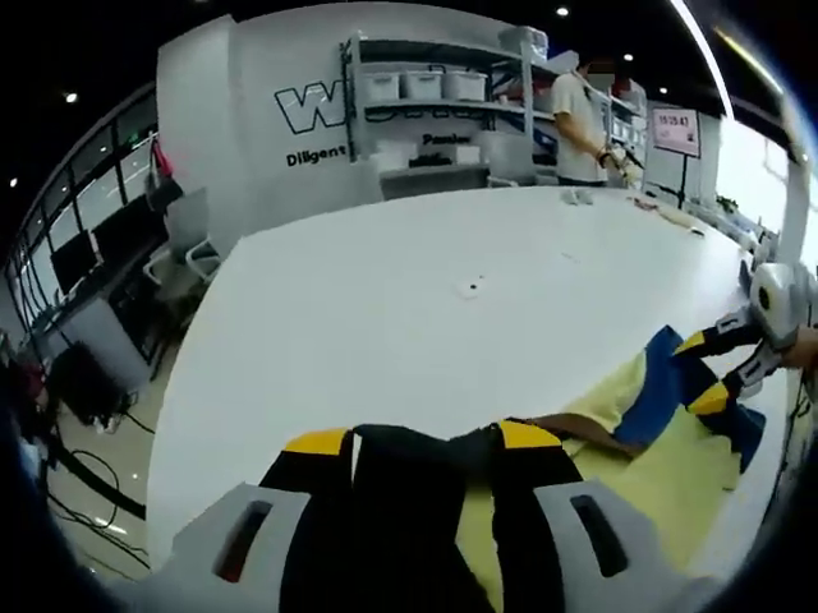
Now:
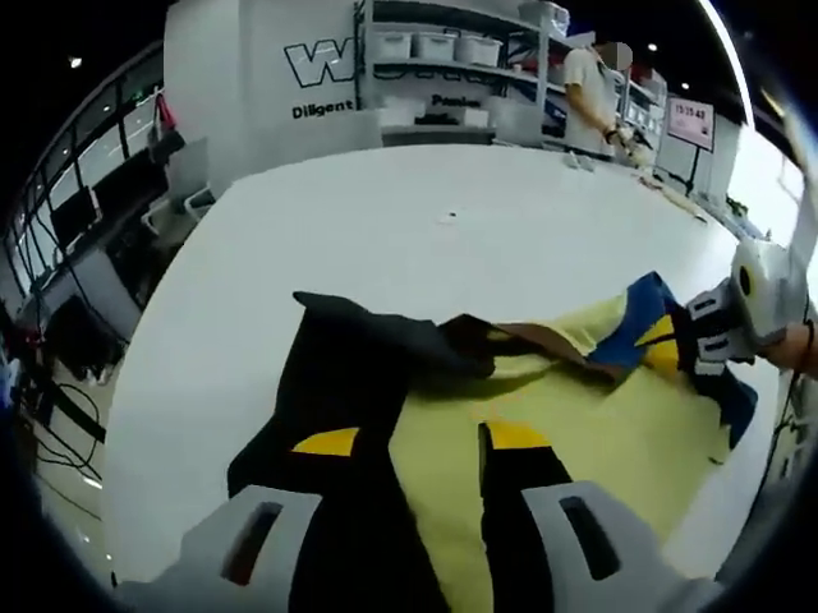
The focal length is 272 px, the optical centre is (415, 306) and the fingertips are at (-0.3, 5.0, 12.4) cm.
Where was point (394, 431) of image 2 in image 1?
[455, 525]
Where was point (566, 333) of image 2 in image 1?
[595, 415]
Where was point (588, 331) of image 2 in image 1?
[615, 406]
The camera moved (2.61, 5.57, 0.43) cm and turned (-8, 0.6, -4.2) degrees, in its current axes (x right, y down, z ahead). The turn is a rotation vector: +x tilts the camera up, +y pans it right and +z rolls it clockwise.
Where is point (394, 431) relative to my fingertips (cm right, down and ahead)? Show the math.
Match in image 1: (455, 525)
Lens distortion: too large to triangulate
Depth ≈ 15.6 cm
Right of the camera ≈ -1.3 cm
Down from the camera ≈ 7.8 cm
Offset = (right, down, depth) - fingertips = (-1.3, 7.8, 15.6) - (-0.3, 5.0, 12.4) = (-1.0, 2.8, 3.2) cm
If I closed now, would that point be between the fingertips? no
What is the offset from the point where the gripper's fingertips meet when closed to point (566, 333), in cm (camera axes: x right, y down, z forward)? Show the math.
Match in image 1: (595, 415)
Lens distortion: too large to triangulate
Depth ≈ 19.2 cm
Right of the camera ≈ 12.1 cm
Down from the camera ≈ 2.2 cm
Offset = (right, down, depth) - fingertips = (12.1, 2.2, 19.2) - (-0.3, 5.0, 12.4) = (12.4, -2.8, 6.8) cm
If I closed now, would that point be between the fingertips? no
